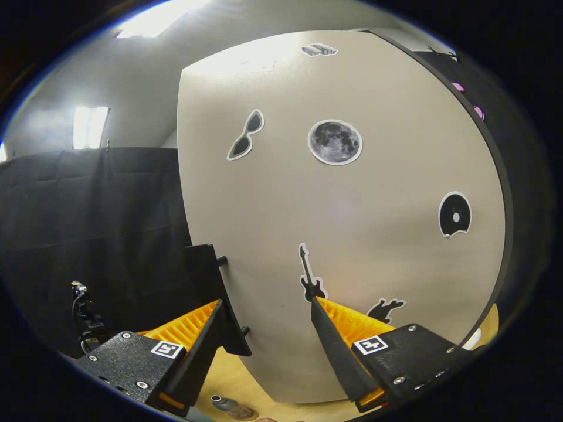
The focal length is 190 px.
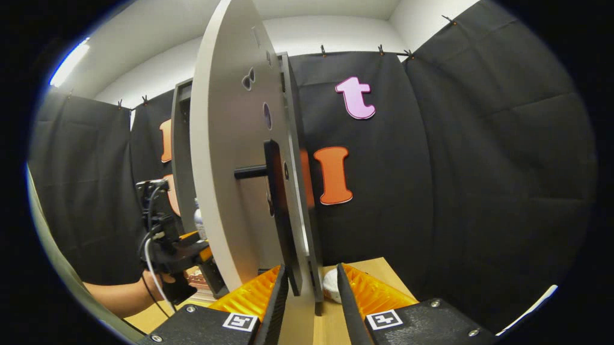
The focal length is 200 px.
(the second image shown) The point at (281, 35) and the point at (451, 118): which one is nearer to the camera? The point at (451, 118), by the look of it.
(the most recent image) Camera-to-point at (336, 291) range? The point at (336, 291) sits about 483 mm away.
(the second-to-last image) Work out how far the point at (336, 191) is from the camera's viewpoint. About 131 mm.
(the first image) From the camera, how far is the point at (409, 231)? Approximately 108 mm.
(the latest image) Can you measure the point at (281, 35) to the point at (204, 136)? Roughly 1426 mm in a straight line.
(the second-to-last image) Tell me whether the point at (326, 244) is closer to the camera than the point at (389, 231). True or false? false
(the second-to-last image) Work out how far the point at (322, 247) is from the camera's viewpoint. Roughly 137 mm.
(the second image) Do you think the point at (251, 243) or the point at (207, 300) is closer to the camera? I'd say the point at (251, 243).
